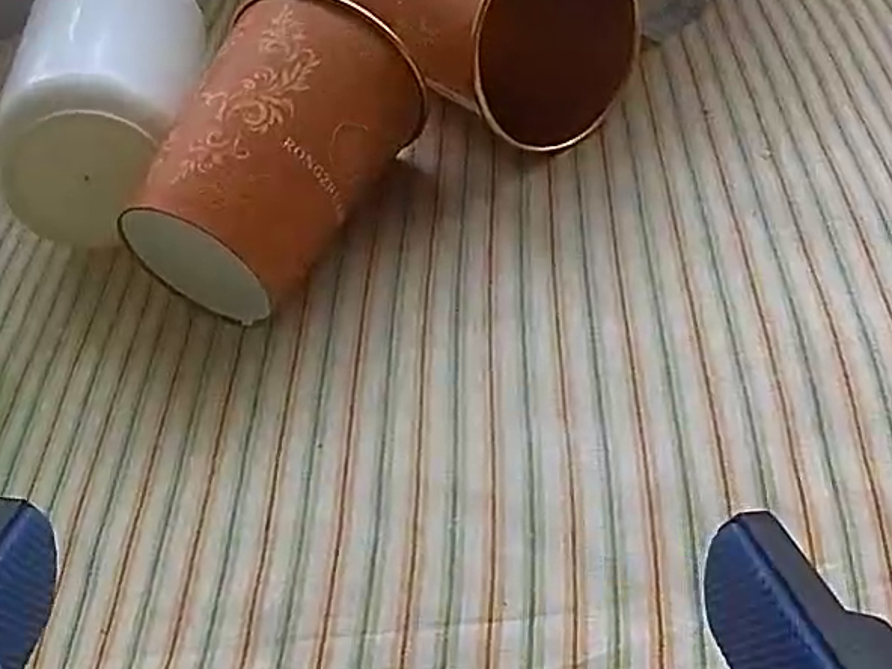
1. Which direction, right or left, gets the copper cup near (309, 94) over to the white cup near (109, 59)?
left
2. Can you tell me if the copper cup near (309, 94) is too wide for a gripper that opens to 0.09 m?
no
